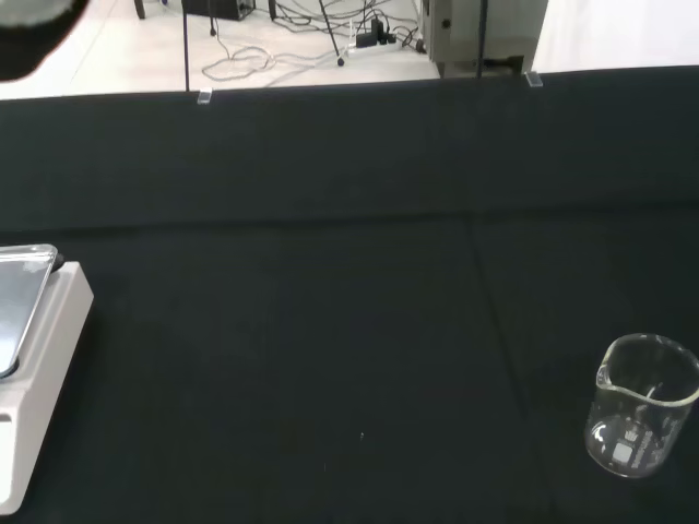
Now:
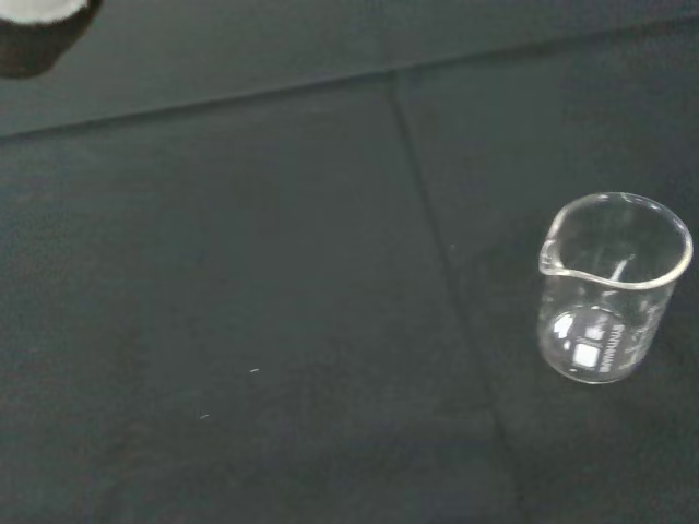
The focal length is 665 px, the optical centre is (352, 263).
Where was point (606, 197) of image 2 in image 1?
[645, 336]
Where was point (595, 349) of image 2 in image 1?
[630, 449]
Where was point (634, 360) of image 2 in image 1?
[657, 461]
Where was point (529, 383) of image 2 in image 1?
[577, 472]
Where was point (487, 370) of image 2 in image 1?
[545, 459]
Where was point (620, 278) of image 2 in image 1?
[652, 397]
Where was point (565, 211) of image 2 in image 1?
[614, 344]
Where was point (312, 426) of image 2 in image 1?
[411, 487]
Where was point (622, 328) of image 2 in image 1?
[651, 434]
